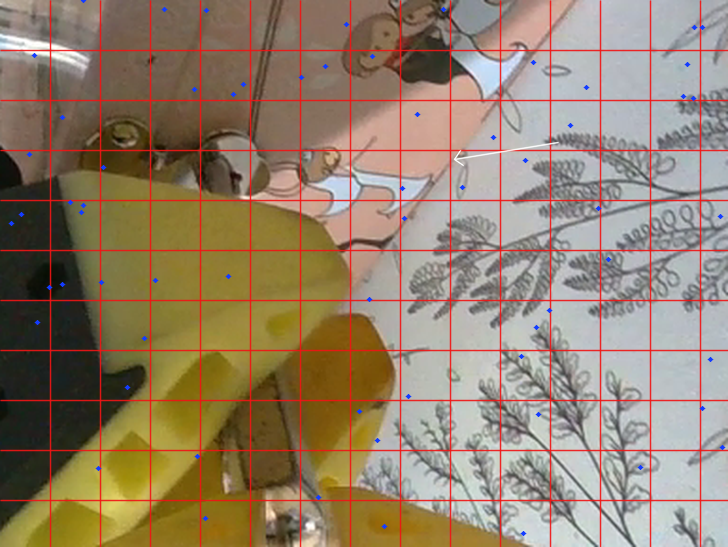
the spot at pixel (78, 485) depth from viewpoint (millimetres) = 83
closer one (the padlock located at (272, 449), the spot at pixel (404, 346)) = padlock located at (272, 449)
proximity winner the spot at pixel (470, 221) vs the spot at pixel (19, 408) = spot at pixel (19, 408)
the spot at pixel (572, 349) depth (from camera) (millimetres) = 140
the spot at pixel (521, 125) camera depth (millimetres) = 157
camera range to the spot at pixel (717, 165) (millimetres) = 120
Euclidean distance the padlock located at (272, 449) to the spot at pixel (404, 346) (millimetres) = 90
